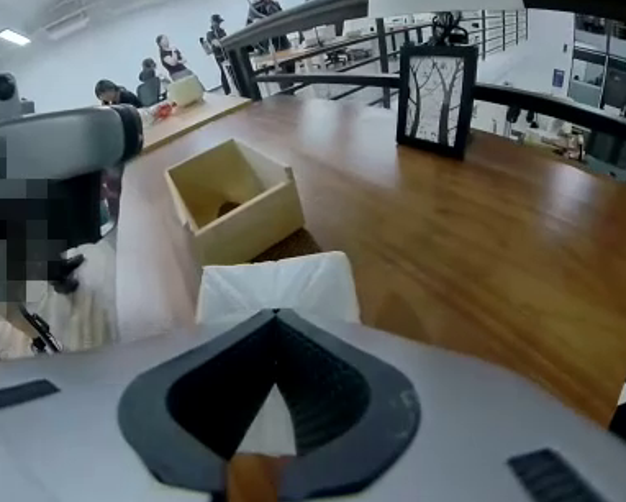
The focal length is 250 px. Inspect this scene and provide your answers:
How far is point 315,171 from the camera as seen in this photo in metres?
0.349

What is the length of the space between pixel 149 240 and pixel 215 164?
0.486ft

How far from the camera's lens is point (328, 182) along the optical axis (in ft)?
1.063

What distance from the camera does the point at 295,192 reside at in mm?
241

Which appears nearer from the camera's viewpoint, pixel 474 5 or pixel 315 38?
pixel 474 5

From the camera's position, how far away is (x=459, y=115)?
26.5 centimetres

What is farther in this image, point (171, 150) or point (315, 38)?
point (315, 38)

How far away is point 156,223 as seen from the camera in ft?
1.103

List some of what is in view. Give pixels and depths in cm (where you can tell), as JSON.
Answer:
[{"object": "tissue pack", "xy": [277, 284]}, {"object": "holder", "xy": [231, 199], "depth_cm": 33.3}]

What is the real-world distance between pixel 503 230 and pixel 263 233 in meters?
0.242

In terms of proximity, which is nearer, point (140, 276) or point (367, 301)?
point (367, 301)

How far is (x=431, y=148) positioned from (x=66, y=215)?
15.63 inches

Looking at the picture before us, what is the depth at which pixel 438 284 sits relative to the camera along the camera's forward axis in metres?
0.204

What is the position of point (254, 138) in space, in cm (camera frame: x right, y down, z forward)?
(-12.4, -24.2, 48.5)

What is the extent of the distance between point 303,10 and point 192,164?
0.561m

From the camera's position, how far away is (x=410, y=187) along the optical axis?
0.287m

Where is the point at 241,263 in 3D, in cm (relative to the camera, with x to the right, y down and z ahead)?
(-7.2, 1.4, 24.7)

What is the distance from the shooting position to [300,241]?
0.865ft
